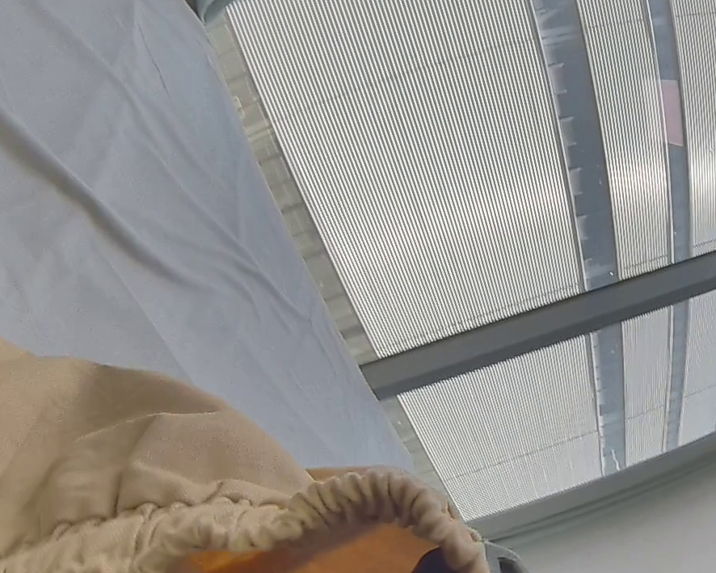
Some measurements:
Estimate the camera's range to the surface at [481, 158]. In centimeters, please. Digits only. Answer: 119.8
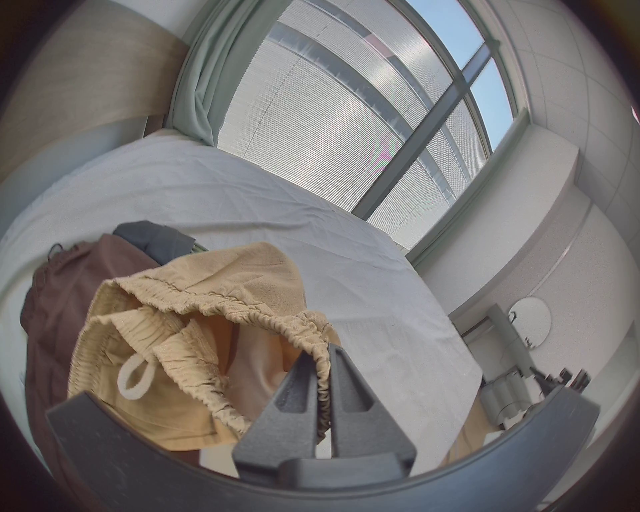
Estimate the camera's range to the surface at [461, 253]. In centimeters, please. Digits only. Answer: 161.1
